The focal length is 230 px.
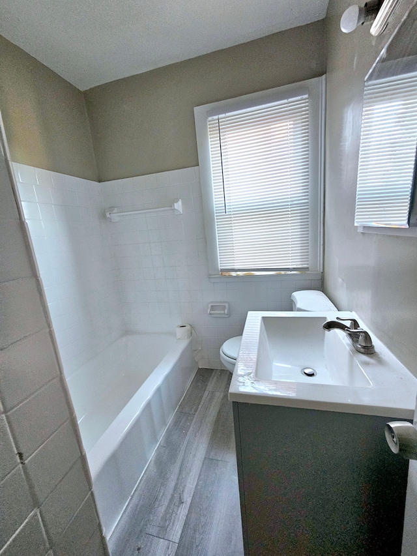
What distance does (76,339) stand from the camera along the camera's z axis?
1.81m

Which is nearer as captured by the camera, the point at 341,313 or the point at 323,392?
the point at 323,392

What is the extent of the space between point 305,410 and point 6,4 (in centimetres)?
235

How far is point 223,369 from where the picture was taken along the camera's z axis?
2.16m

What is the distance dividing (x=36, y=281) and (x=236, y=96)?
1866mm

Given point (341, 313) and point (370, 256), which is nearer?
point (370, 256)

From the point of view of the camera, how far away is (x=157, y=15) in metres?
1.36

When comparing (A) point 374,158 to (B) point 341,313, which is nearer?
(A) point 374,158

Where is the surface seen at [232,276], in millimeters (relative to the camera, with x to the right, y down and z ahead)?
(208, -11, 1944)

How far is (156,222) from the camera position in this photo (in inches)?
79.7

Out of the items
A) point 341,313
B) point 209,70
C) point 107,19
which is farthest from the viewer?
point 209,70

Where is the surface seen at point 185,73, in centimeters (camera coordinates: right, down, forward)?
(-18, -155, 174)

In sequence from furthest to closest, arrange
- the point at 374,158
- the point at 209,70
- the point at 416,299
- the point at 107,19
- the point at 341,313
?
1. the point at 209,70
2. the point at 107,19
3. the point at 341,313
4. the point at 374,158
5. the point at 416,299

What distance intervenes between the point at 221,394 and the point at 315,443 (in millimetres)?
1305

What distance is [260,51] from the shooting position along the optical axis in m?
1.58

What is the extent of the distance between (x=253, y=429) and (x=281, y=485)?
0.21m

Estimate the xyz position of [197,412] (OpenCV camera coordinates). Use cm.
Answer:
(-8, 99, 169)

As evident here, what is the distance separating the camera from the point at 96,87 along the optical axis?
1.91 meters

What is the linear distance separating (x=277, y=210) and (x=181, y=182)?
0.81 meters

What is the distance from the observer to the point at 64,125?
177 centimetres

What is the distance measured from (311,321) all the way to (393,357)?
0.38 metres

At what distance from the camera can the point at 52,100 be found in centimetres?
169

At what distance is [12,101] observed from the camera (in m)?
1.42
